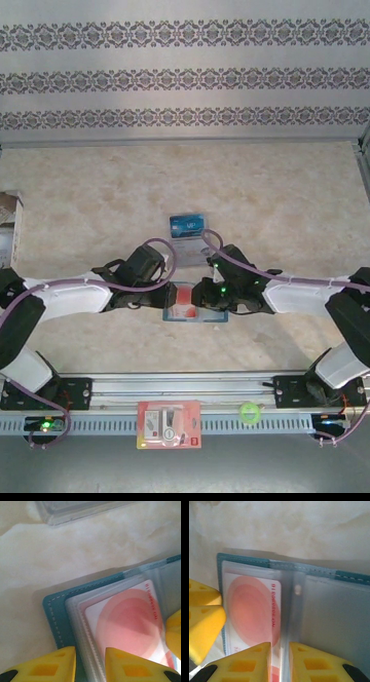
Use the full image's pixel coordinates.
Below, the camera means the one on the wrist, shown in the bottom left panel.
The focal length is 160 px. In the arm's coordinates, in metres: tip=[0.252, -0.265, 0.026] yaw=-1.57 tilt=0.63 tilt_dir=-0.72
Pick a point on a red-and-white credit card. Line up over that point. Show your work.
Red-and-white credit card: at (127, 620)
Spot straight below the gripper: (89, 653)
Error right in the picture ≈ 0.026 m
Error up in the picture ≈ 0.020 m
Picture right, in the arm's axes = (cos(yaw), sin(yaw)) = (cos(-1.57), sin(-1.57)) = (0.001, -1.000)
Picture up, in the arm's axes = (-sin(yaw), cos(yaw)) = (1.000, 0.001)
Move = error right × picture right + error up × picture up = 0.026 × (0.001, -1.000) + 0.020 × (1.000, 0.001) = (0.020, -0.026) m
New position = tip + move = (0.252, -0.265) + (0.020, -0.026) = (0.272, -0.291) m
Distance to move = √(0.020² + (-0.026)²) = 0.033 m
Lined up before the move (within 0.02 m)? 0.033 ≥ 0.02, so no
